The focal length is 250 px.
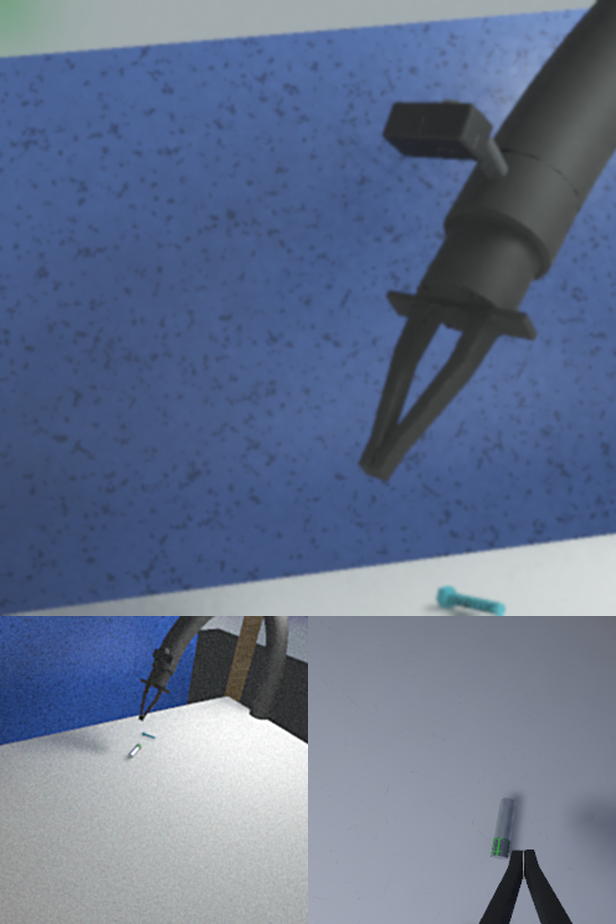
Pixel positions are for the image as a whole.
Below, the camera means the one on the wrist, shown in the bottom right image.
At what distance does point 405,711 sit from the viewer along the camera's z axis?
0.350 meters

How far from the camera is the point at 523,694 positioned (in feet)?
1.225

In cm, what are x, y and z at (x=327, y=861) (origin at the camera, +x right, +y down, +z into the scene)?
(-12.0, 8.7, 26.4)

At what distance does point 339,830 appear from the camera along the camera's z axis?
0.278m

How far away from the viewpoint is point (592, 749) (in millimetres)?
331

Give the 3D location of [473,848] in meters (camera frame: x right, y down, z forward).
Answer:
(0.014, 0.085, 0.266)

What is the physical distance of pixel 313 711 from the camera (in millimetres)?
344

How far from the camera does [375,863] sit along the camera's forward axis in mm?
261

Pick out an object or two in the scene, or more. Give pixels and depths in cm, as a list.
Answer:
- battery [503,828]: 25.8 cm

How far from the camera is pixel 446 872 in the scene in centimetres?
25.6

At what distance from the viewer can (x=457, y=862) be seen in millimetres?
260
